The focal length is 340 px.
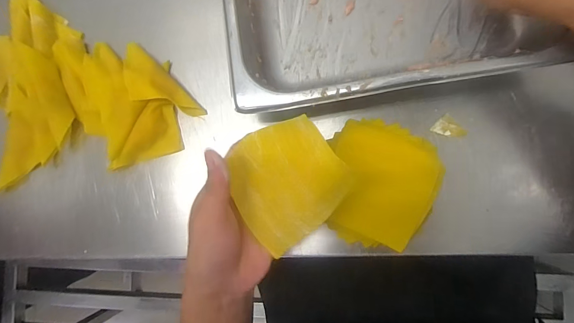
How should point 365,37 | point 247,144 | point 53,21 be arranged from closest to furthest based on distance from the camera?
point 247,144 < point 365,37 < point 53,21

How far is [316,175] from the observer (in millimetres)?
254

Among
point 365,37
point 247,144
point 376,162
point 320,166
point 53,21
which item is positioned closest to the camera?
point 320,166

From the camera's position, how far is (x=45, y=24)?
409mm

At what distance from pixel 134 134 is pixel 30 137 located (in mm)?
128

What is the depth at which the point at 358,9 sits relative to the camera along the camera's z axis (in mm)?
379

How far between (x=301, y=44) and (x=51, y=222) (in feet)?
1.168

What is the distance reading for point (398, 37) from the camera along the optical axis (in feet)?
1.212

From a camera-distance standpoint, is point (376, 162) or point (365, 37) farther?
point (365, 37)

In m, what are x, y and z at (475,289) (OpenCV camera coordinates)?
(0.263, 0.179, 0.476)

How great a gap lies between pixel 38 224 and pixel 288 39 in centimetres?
36.4

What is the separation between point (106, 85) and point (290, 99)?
0.720 feet

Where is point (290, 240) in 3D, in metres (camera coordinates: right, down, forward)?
(0.003, 0.067, 0.286)

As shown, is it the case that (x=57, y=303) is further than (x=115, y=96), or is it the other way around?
(x=57, y=303)

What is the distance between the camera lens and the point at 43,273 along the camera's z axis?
932mm

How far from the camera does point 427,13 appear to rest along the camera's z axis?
0.368m

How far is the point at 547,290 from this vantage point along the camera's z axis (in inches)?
24.47

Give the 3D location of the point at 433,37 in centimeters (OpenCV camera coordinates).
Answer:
(15.7, -13.2, 36.4)

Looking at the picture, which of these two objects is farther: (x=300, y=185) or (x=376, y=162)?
(x=376, y=162)

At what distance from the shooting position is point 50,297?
965 mm

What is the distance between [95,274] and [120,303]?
128 millimetres

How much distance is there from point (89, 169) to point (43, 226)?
0.283 ft

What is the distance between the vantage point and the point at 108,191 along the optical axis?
1.298ft
